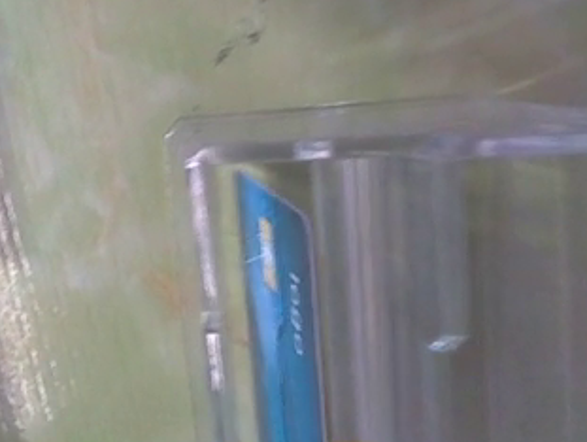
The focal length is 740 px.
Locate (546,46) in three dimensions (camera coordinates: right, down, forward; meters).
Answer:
(0.046, -0.032, 0.134)

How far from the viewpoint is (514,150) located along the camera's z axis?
13.8 centimetres

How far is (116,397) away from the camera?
162 mm

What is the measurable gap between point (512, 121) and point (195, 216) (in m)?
0.07

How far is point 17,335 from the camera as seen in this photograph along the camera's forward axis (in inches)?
6.38

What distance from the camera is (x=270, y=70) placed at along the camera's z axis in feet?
0.47

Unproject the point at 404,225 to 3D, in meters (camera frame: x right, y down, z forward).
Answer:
(0.022, 0.001, 0.144)

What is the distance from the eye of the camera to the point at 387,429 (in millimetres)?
150

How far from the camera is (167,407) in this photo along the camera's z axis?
0.16 metres

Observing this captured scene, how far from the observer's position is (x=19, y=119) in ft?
0.50

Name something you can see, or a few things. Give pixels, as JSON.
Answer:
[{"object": "clear plastic box", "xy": [514, 129]}]

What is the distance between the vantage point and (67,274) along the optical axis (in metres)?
0.16

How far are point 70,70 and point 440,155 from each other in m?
0.08

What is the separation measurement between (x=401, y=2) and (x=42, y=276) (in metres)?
0.09
